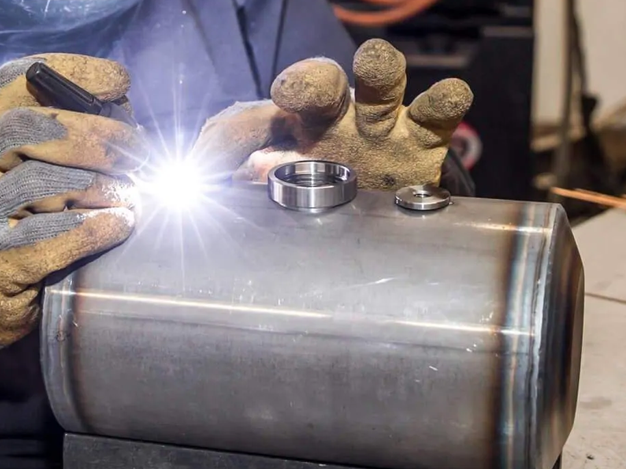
How far is the gray knit glove at 24,208 from where the picture was taken, in metres? Return JSON. Answer: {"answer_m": 1.039}
How far is the metal cylinder in foreground at 330,333 from where the picture was taken, in metres? Return JSON. Answer: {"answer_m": 0.925}
How far is the surface at 120,463 from where the picture was taken, in metres? Return JSON. Answer: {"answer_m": 0.988}
How far is the surface at 244,146 from where the picture was taken, in metres? Return JSON. Answer: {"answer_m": 1.144}
How far is the surface at 224,287 from where the picture was taken, in metres? Return JSON. Answer: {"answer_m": 0.949}
How far is the surface at 504,338 from where the picture was taken, in metres? Return JSON. Answer: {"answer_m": 0.904}
